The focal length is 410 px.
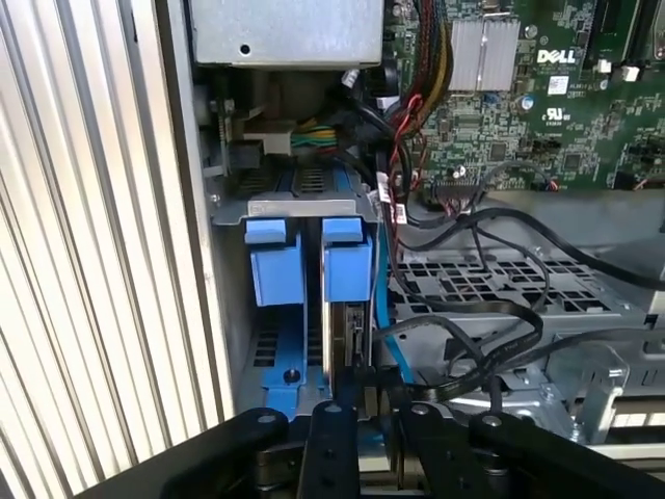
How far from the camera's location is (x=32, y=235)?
1.036 feet

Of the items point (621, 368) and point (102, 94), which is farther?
point (102, 94)

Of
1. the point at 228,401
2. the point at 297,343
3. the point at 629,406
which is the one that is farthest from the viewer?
the point at 629,406

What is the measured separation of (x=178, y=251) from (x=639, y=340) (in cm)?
34.3

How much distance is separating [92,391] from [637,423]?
444mm

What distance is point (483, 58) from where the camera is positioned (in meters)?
0.267

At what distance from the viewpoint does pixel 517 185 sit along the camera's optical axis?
312 millimetres

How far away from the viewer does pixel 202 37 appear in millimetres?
133

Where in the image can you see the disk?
(345, 323)

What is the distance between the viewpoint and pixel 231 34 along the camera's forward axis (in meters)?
0.133

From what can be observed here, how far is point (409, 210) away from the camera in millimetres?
320

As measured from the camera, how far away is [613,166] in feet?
1.024

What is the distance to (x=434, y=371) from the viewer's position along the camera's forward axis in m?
0.275

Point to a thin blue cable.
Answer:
(384, 301)

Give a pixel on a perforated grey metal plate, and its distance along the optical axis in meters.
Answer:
[499,286], 0.302 meters

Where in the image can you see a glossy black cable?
(496, 307)

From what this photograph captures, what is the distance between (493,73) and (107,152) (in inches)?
10.85

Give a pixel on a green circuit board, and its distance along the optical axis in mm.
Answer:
(540, 125), 295 mm

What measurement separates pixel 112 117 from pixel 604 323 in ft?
1.193

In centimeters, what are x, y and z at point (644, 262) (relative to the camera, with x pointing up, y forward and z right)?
(-0.5, 26.8, 20.6)

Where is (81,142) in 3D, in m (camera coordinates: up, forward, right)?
(0.080, 0.293, -0.180)

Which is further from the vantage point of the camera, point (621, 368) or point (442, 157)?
point (442, 157)
